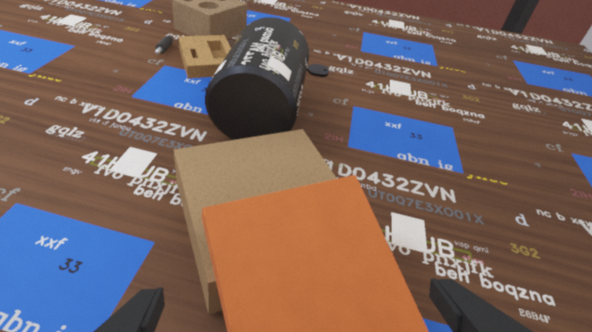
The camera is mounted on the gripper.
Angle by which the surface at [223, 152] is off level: 0 deg
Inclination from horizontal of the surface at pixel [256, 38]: 13 deg
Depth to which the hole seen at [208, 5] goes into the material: 0.007 m
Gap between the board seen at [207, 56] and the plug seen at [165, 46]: 0.009 m
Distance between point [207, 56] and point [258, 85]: 0.149 m
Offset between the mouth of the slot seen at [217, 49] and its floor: 0.012 m
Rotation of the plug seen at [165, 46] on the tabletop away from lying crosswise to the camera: 85 deg
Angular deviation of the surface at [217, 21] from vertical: 0 deg
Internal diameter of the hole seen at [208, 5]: 0.026 m
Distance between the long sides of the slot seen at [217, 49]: 0.017 m
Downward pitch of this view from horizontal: 42 deg
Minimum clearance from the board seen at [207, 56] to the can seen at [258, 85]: 0.011 m
